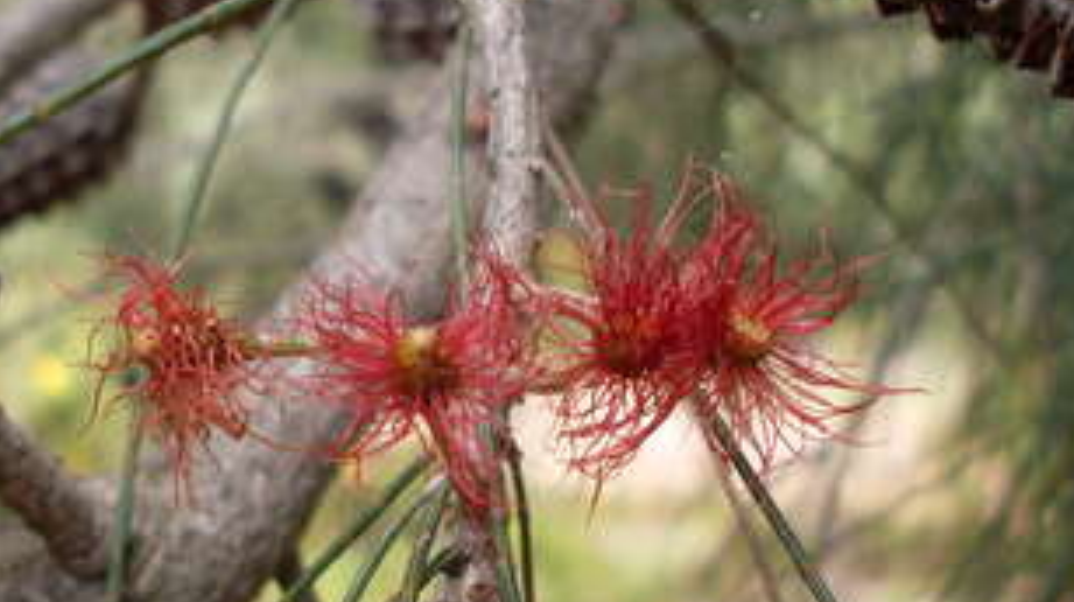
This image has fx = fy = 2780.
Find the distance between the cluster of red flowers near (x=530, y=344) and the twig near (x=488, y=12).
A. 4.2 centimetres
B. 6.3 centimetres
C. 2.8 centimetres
A.

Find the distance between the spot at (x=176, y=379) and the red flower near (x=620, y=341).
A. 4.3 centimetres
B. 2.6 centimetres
A.

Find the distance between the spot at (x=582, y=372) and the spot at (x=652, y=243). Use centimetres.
1.3 centimetres

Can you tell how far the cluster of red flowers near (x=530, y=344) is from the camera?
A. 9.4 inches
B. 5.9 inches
A.

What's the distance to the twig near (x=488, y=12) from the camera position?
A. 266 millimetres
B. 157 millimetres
A.

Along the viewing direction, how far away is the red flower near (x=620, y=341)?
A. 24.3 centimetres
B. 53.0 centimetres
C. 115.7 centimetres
A.

